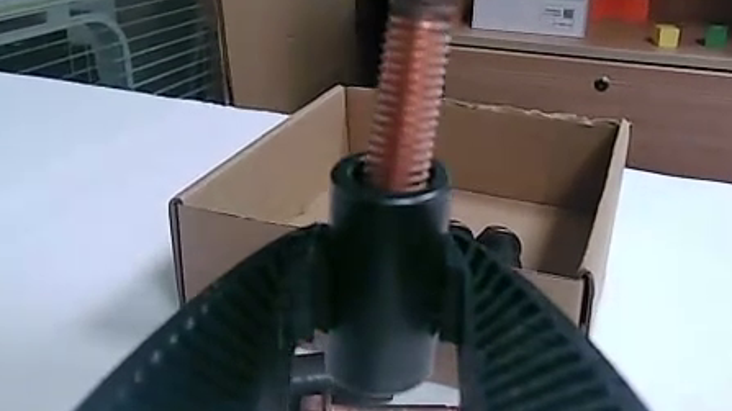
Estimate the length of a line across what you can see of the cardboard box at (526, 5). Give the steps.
Physical size ≈ 18.8 cm
Edges: (474, 4), (589, 8)
Apparent size = √((589 − 474)² + (8 − 4)²) = 115 px
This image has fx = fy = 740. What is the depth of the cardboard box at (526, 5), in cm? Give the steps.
Depth = focal length × physical size / apparent size = 740 × 18.8 / 115 = 121.0 cm
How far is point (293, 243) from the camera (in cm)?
12.5
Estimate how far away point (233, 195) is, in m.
0.32
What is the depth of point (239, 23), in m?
1.21
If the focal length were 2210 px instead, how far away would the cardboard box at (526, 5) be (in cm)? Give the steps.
Depth = focal length × physical size / apparent size = 2210 × 18.8 / 115 = 361.3 cm
